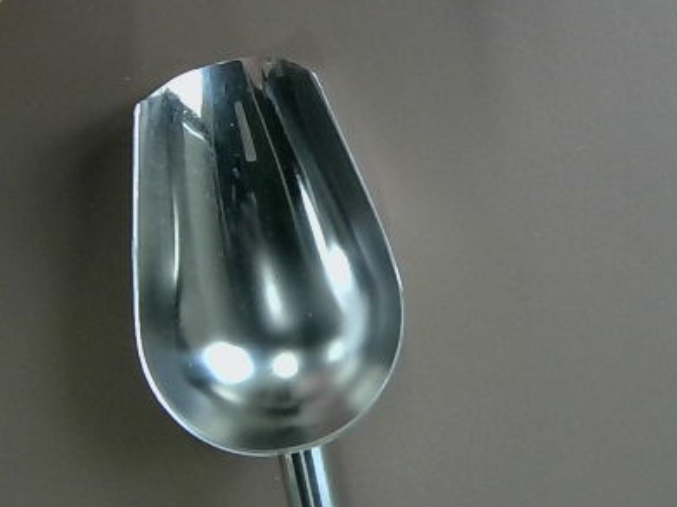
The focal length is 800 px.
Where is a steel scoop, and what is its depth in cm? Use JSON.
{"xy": [265, 277], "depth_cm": 30.8}
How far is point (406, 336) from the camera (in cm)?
33.8
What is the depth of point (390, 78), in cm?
32.9
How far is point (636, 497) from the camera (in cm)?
35.0
